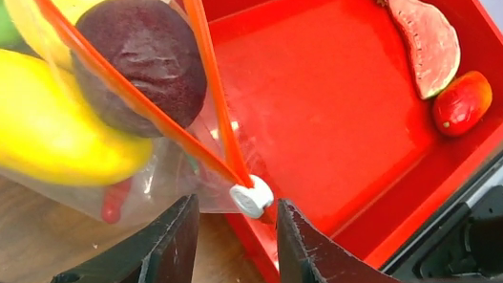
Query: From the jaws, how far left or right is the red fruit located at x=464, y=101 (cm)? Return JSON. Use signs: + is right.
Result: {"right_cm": 25.9}
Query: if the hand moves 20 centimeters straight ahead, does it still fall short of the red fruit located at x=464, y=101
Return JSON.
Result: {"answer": true}
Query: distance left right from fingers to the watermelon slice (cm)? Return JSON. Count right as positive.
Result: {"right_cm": 24.1}
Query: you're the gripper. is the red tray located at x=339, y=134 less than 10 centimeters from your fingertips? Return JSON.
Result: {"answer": false}
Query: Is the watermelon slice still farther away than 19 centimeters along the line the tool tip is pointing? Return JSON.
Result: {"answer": true}
